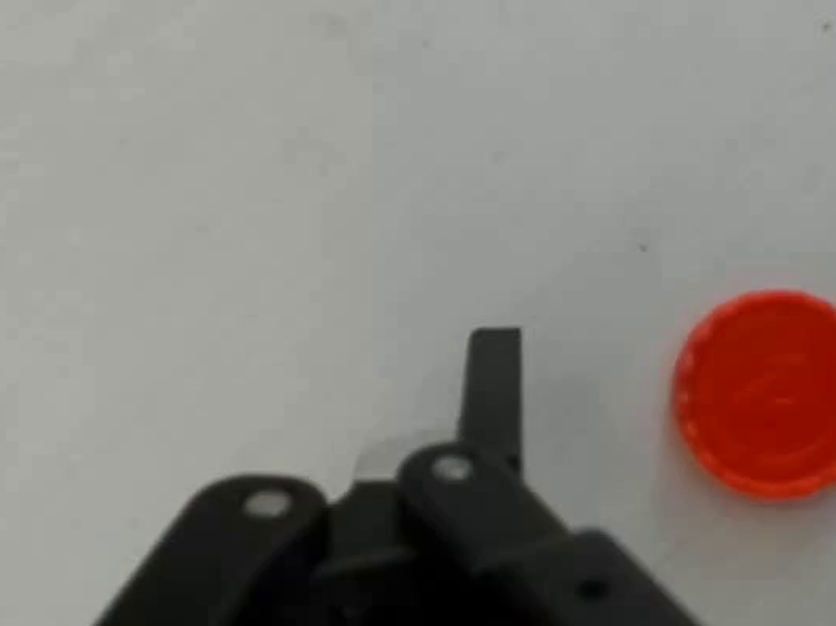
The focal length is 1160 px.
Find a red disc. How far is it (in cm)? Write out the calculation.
Pixel: (776, 394)
Opposite edges: (776, 290), (776, 502)
Span in pixels = 502 − 290 = 212 px
Actual span ≈ 3.2 cm
Distance from the camera = focal length × actual span / span in pixels = 1160 × 3.2 / 212 = 17.5 cm
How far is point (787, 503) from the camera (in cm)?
18.1
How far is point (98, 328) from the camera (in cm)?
17.0
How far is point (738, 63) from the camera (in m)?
0.18
